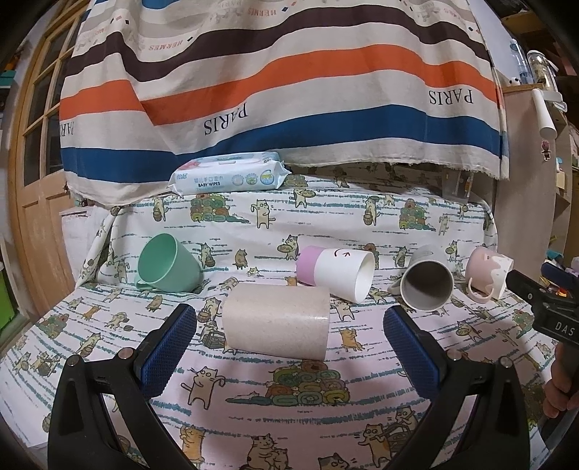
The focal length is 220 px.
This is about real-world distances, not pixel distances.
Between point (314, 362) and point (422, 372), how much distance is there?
16.7 centimetres

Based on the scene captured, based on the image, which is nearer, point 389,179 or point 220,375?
point 220,375

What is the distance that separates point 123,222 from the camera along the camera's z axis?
0.35m

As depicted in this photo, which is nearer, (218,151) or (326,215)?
(326,215)

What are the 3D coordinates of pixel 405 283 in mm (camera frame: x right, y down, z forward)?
(187, 67, 315)

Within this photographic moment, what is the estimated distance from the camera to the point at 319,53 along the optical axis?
0.32 m

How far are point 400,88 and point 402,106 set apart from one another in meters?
0.04

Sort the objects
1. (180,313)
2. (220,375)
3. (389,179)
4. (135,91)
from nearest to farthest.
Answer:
1. (180,313)
2. (220,375)
3. (135,91)
4. (389,179)

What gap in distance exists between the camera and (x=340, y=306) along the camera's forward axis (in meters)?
0.31

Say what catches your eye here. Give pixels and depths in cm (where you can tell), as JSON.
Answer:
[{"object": "striped hanging cloth", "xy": [290, 90], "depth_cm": 36.4}, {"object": "grey mug", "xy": [427, 286], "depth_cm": 33.4}, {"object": "beige speckled cup", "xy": [277, 322], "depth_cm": 19.5}, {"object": "pink mug", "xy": [489, 273]}, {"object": "wooden door", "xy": [33, 217]}, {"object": "green cup", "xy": [167, 264]}]

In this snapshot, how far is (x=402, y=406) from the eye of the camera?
14.0 cm

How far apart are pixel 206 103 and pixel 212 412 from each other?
1.634ft

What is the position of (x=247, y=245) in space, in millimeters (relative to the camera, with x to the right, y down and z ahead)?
(-74, 7, 398)

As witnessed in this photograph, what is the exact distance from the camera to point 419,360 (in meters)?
0.07

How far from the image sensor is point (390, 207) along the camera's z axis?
0.39 m

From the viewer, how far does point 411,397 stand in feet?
0.48

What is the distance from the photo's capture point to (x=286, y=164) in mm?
465

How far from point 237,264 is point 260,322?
9.14 inches
